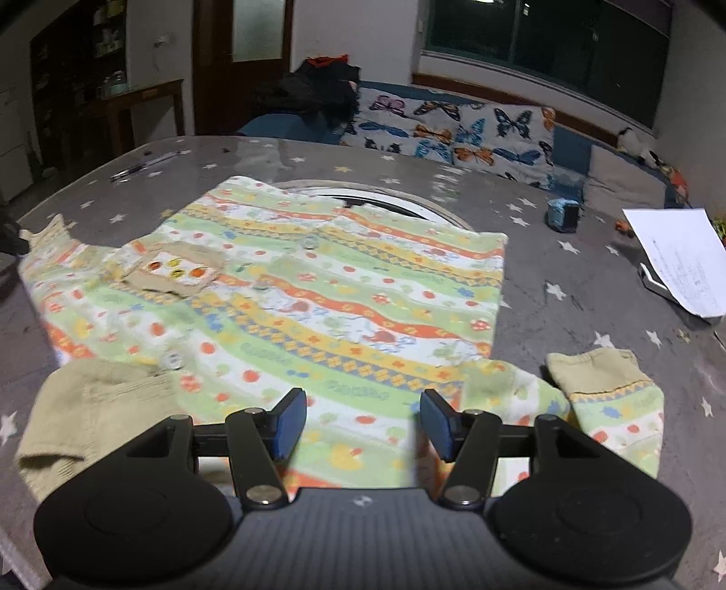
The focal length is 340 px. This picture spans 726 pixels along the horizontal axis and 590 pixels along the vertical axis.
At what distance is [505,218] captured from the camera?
391 mm

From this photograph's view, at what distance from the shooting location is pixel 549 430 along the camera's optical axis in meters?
0.077

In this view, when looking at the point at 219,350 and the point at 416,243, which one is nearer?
the point at 219,350

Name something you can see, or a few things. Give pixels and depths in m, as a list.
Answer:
- grey star-print mattress (566, 282): 0.296 m
- butterfly-print pillow (462, 132): 1.593 m
- beige cuff (598, 368): 0.188 m
- dark bag (317, 91): 1.381 m
- box (562, 216): 0.372 m

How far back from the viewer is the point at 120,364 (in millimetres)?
159

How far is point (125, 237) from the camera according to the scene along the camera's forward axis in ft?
0.958

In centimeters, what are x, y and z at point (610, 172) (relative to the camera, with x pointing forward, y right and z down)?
(145.6, 145.0, -82.8)

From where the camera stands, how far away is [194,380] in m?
0.171

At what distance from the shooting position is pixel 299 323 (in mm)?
221

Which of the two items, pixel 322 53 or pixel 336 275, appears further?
pixel 322 53

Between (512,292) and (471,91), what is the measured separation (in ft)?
7.108

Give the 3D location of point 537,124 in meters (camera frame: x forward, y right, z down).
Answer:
(1.470, 0.970, -1.052)

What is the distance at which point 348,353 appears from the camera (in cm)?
20.4

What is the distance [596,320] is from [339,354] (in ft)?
0.774

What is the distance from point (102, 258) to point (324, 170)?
1.043 ft

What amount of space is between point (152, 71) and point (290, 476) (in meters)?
3.226

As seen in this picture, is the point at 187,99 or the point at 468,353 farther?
the point at 187,99

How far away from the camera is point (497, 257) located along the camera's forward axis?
0.967 ft
